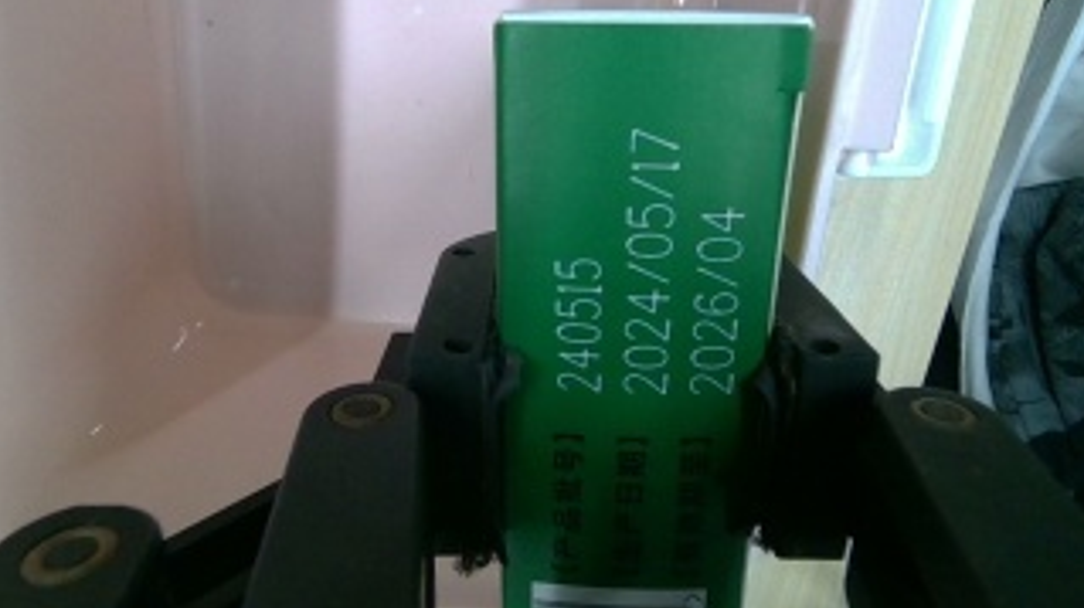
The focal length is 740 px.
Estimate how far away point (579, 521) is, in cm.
8.6
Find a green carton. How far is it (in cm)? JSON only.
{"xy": [650, 310], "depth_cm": 7.9}
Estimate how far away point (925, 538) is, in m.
0.061
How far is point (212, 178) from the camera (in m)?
0.235
